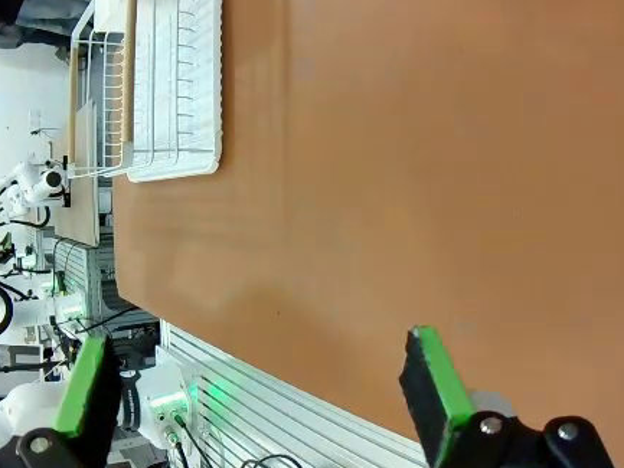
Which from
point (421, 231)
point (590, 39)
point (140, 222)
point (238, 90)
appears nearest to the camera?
point (590, 39)

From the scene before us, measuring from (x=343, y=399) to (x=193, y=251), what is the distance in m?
0.440

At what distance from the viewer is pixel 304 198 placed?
1.951 feet

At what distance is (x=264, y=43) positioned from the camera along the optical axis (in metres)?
0.665

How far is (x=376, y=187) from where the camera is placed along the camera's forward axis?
493 mm

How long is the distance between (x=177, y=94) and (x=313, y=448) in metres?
0.614

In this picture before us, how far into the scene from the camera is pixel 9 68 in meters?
3.041

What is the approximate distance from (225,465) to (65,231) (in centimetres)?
169.0

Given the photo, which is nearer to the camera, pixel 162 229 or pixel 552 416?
pixel 552 416

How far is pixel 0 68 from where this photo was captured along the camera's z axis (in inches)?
118.40

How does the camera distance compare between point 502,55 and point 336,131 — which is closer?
point 502,55

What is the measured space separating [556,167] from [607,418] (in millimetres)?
175

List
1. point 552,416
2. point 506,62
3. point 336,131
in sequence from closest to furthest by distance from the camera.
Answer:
point 552,416 → point 506,62 → point 336,131

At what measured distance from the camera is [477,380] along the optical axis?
39.3cm

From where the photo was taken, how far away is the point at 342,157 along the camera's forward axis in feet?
1.759

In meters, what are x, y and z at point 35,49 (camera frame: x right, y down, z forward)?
(-1.926, -1.294, 3.138)

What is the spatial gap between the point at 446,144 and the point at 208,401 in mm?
813

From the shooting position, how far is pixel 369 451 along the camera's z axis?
0.642 metres

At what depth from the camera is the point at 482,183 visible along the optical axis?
0.391 m

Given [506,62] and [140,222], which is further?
[140,222]

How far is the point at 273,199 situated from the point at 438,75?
0.294m

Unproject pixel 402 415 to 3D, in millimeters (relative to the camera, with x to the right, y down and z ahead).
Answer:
(86, 168, 461)

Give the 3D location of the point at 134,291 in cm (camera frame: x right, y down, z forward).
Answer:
(-42.0, 13.9, 118.7)
